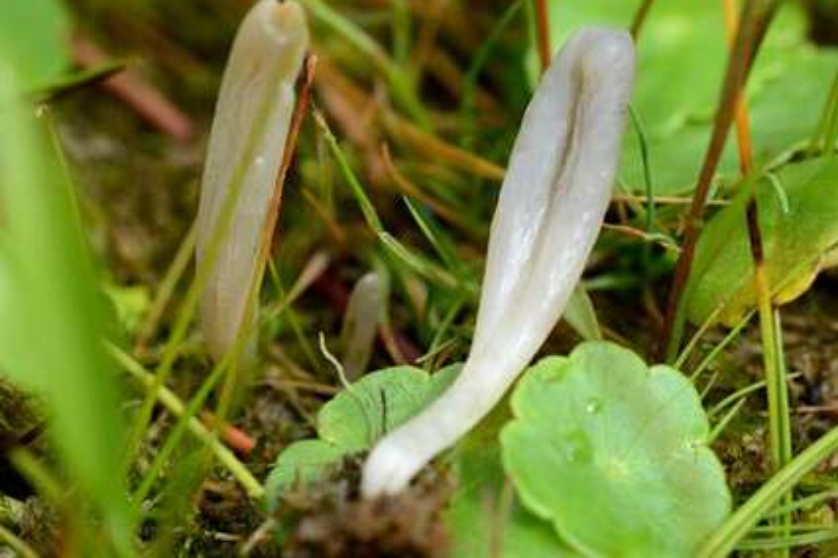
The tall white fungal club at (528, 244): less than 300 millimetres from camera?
yes

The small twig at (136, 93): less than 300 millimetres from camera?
yes

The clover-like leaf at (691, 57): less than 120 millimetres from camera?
no

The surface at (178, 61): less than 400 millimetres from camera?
yes

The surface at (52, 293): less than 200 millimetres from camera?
yes

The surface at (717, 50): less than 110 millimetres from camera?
no

